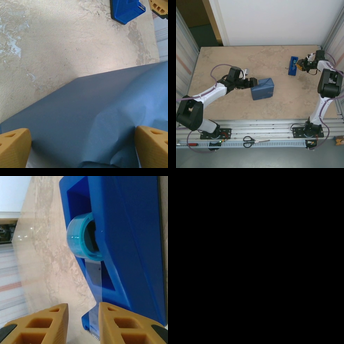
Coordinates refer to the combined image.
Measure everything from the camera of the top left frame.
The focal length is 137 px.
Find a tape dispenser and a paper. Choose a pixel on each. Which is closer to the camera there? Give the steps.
Tape dispenser: pixel (127, 8), depth: about 32.2 cm
Paper: pixel (102, 115), depth: about 8.6 cm
Compare the depths: 8.6 < 32.2
Closer: paper
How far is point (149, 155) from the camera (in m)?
0.07
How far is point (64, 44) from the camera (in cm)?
24.4
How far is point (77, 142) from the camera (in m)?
0.07
